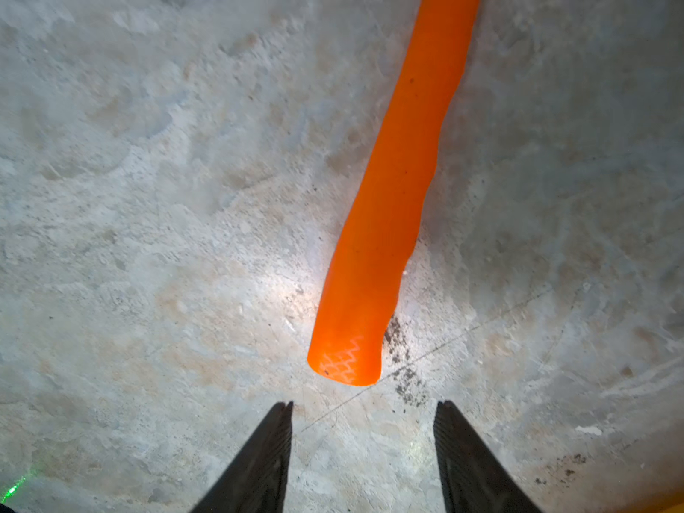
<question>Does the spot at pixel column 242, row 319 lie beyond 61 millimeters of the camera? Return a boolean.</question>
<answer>True</answer>
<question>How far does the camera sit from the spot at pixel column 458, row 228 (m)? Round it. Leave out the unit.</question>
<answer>0.11</answer>
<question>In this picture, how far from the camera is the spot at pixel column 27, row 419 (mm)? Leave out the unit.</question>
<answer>200</answer>
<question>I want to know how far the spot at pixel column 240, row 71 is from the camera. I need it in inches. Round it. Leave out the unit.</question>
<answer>4</answer>
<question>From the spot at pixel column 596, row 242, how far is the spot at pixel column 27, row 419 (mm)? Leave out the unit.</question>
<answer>331</answer>
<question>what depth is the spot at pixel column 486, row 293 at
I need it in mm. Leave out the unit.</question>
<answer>117</answer>
